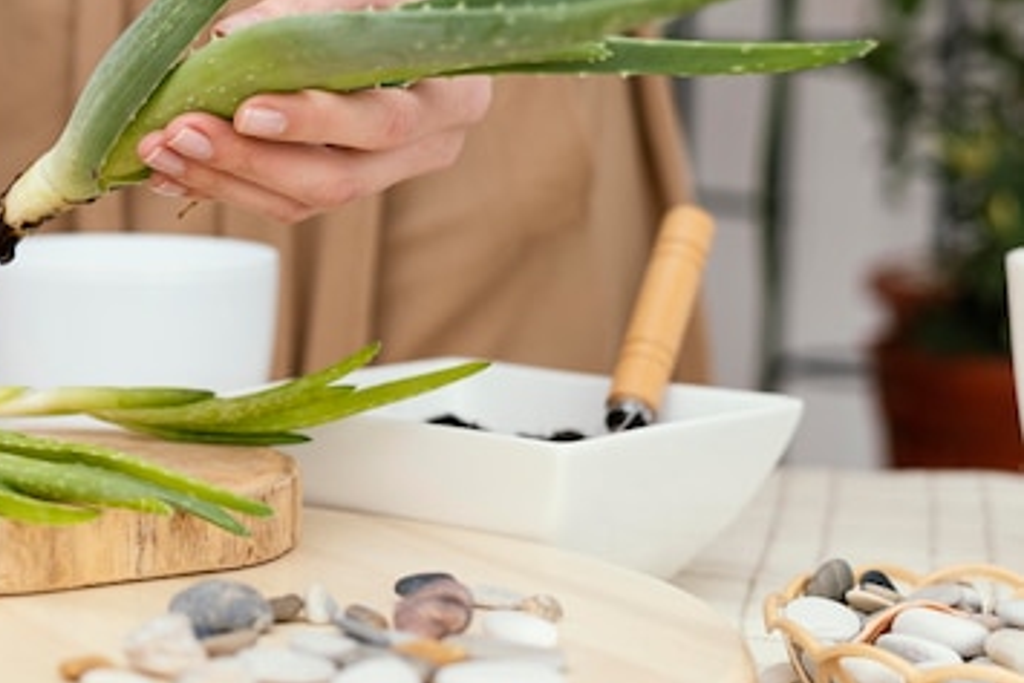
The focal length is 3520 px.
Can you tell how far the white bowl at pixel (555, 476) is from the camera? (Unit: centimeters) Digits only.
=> 148.0
